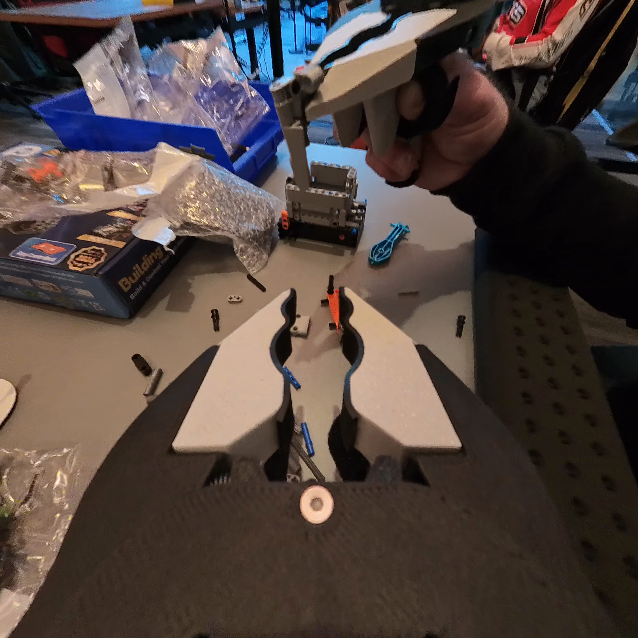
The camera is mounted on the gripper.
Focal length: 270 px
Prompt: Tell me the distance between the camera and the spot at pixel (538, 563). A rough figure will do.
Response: 5 centimetres from the camera.

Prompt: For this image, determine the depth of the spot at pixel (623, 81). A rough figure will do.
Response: Somewhere near 261 centimetres.

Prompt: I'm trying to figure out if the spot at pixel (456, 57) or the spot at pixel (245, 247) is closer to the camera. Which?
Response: The spot at pixel (456, 57) is the nearer one.

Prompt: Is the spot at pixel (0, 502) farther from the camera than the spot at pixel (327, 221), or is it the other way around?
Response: The spot at pixel (327, 221), by depth.

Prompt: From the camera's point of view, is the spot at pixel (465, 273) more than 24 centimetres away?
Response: yes

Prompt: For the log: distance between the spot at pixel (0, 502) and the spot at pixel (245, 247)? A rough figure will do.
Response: About 28 centimetres, straight-line.

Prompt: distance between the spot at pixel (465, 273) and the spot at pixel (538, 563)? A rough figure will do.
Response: It comes to 33 centimetres.

